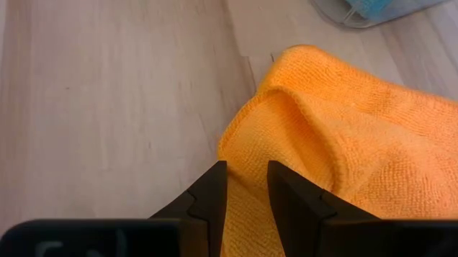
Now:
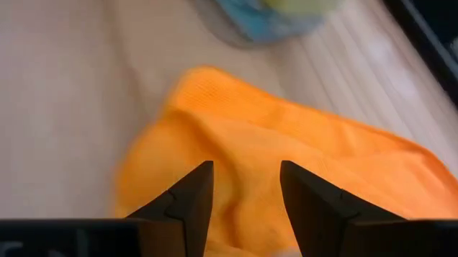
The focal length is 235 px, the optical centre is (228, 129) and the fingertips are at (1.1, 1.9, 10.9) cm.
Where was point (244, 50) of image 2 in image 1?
[355, 30]
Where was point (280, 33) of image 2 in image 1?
[402, 7]
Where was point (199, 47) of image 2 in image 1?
[305, 30]
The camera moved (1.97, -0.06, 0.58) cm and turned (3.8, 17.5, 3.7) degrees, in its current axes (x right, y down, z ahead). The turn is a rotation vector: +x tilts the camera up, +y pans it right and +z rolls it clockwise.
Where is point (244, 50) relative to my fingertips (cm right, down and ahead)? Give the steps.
In image 1: (355, 30)
Lens distortion: small
Corrected for the turn = (355, 30) rotated by (-3.8, -17.5, -3.7) degrees = (266, 52)
Shift in x = 266 - 244 = 22 px
Pixels from centre = 266 - 228 = 38 px
Depth = (focal length * move right - pixels from centre * move ahead) / shift = (235 * 1.97 - 38 * 0.58) / 22 = (462.95 - 22.04) / 22 = 440.91 / 22 = 20.0 cm
Right of the camera = (x - centre x) * depth / focal length = (244 - 228) * 20.0 / 235 = 1.4 cm
Down from the camera = (y - centre y) * depth / focal length = (50 - 129) * 20.0 / 235 = -6.7 cm
Offset = (right, down, depth) - fingertips = (1.4, -6.7, 20.0) - (1.1, 1.9, 10.9) = (0.3, -8.6, 9.1) cm
If I closed now, would that point be between the fingertips? no
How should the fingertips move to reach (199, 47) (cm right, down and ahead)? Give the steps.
In image 1: (305, 30)
Lens distortion: small
Corrected for the turn = (305, 30) rotated by (-3.8, -17.5, -3.7) degrees = (224, 50)
Shift in x = 224 - 199 = 25 px
Pixels from centre = 224 - 228 = -4 px
Depth = (focal length * move right - pixels from centre * move ahead) / shift = (235 * 1.97 - (-4) * 0.58) / 25 = (462.95 - (-2.32)) / 25 = 465.27 / 25 = 18.6 cm
Right of the camera = (x - centre x) * depth / focal length = (199 - 228) * 18.6 / 235 = -2.3 cm
Down from the camera = (y - centre y) * depth / focal length = (47 - 129) * 18.6 / 235 = -6.5 cm
Offset = (right, down, depth) - fingertips = (-2.3, -6.5, 18.6) - (1.1, 1.9, 10.9) = (-3.4, -8.4, 7.7) cm
If I closed now, would that point be between the fingertips? no
